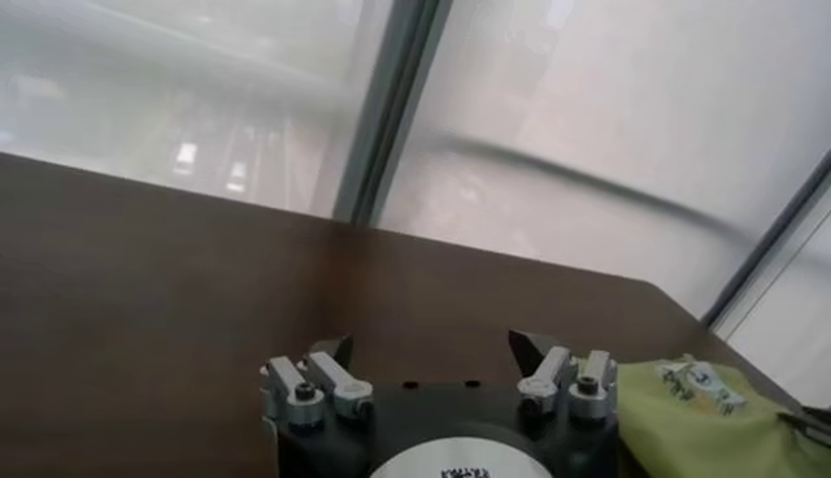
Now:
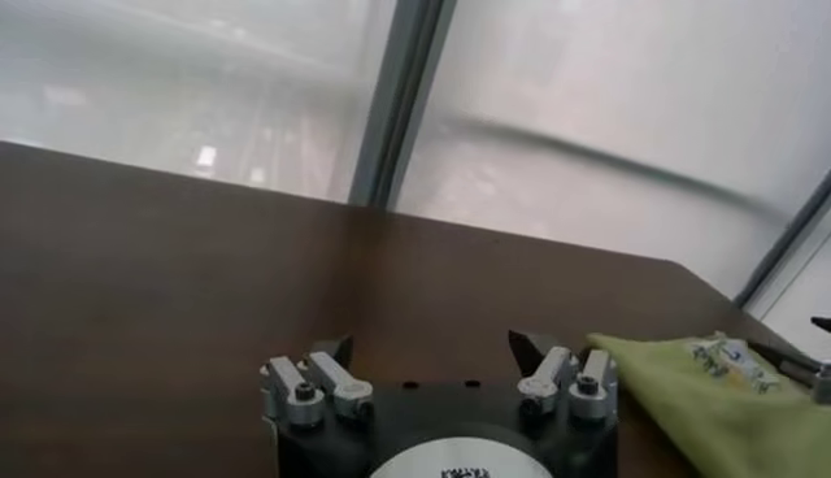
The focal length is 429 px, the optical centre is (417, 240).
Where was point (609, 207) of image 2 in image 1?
[588, 225]
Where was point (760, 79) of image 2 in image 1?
[733, 109]
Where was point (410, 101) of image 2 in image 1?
[398, 115]
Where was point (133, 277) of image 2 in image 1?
[108, 292]
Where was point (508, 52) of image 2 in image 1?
[496, 71]
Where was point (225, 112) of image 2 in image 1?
[208, 117]
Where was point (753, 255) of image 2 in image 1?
[722, 275]
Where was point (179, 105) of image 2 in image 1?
[161, 109]
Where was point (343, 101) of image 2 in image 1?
[330, 112]
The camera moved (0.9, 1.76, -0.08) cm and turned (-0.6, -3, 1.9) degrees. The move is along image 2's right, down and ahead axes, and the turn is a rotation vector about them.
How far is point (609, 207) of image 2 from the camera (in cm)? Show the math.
Same point in image 1: (588, 225)
Lens distortion: small
Corrected for the turn = (588, 225) rotated by (0.6, 3, -1.9) degrees = (614, 214)
Disparity in y = 214 - 207 = 7 px, too small to triangulate
Estimated depth ≈ 99.7 cm
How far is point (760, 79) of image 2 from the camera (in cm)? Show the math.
Same point in image 1: (733, 109)
Lens distortion: small
Corrected for the turn = (733, 109) rotated by (0.6, 3, -1.9) degrees = (765, 87)
Disparity in y = 87 - 79 = 8 px, too small to triangulate
Estimated depth ≈ 91.5 cm
